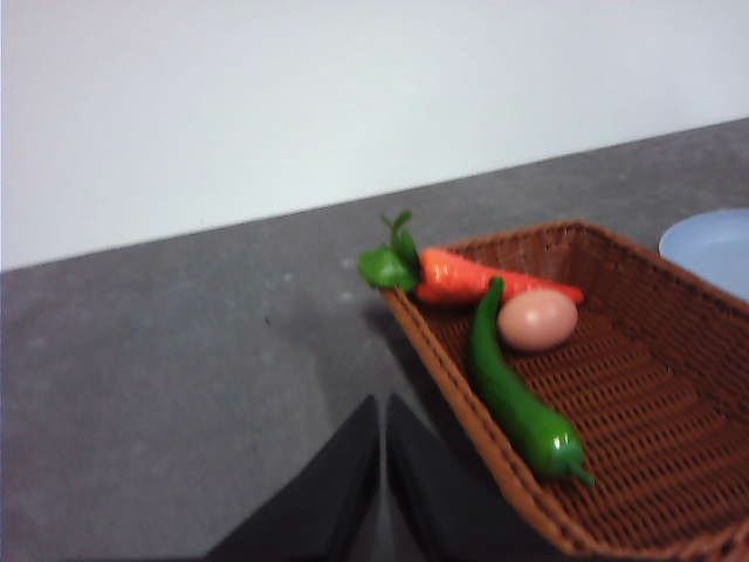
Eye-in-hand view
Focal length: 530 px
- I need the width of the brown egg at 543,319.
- 0.054 metres
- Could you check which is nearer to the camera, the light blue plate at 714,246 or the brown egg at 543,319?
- the brown egg
